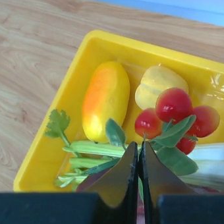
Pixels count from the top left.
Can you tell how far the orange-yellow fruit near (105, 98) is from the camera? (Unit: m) 0.321
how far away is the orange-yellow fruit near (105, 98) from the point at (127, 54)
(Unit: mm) 69
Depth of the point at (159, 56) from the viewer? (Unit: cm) 29.6
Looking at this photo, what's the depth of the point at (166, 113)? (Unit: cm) 16.9
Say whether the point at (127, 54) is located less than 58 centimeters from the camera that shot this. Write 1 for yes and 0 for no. 1
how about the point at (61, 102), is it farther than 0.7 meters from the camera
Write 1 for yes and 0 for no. 0
